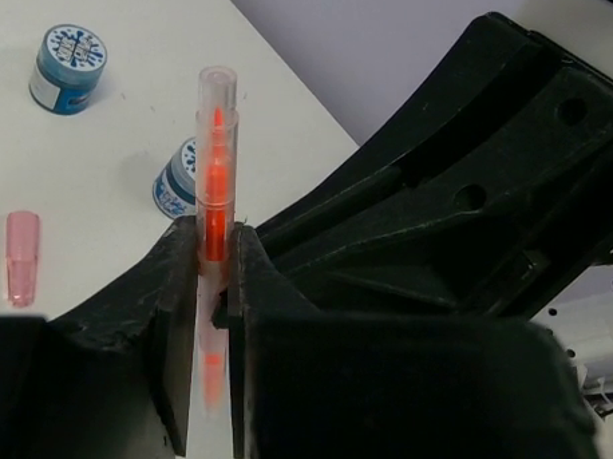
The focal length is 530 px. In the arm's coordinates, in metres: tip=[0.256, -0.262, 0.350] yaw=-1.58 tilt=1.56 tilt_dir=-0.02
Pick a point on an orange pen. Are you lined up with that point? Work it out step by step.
Orange pen: pixel (210, 210)
Where the gripper would land if lowered straight down: (6, 449)
Gap right in the picture ≈ -0.010 m (as if seen from straight overhead; perspective puts the point's pixel right of the landing spot)
Gap up in the picture ≈ -0.006 m (as if seen from straight overhead; perspective puts the point's pixel above the landing spot)
Picture right, in the arm's axes = (cos(yaw), sin(yaw)) = (cos(-1.58), sin(-1.58)) = (-0.009, -1.000)
Picture up, in the arm's axes = (-sin(yaw), cos(yaw)) = (1.000, -0.009)
Move = gap right × picture right + gap up × picture up = -0.010 × (-0.009, -1.000) + (-0.006) × (1.000, -0.009) = (-0.006, 0.010) m
Goal = tip + move = (0.256, -0.262) + (-0.006, 0.010) = (0.250, -0.252) m
Length of the move = √((-0.006)² + 0.010²) = 0.012 m
Lined up (within 0.02 m)? 0.012 < 0.02, so yes
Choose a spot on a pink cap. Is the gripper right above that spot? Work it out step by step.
Pink cap: pixel (23, 224)
Where the gripper would land if lowered straight down: (6, 449)
Gap right in the picture ≈ -0.036 m (as if seen from straight overhead; perspective puts the point's pixel right of the landing spot)
Gap up in the picture ≈ 0.172 m
Picture right, in the arm's axes = (cos(yaw), sin(yaw)) = (cos(-1.58), sin(-1.58)) = (-0.009, -1.000)
Picture up, in the arm's axes = (-sin(yaw), cos(yaw)) = (1.000, -0.009)
Move = gap right × picture right + gap up × picture up = -0.036 × (-0.009, -1.000) + 0.172 × (1.000, -0.009) = (0.172, 0.034) m
Goal = tip + move = (0.256, -0.262) + (0.172, 0.034) = (0.428, -0.228) m
Length of the move = √(0.172² + 0.034²) = 0.175 m
Lined up (within 0.02 m)? 0.175 ≥ 0.02, so no
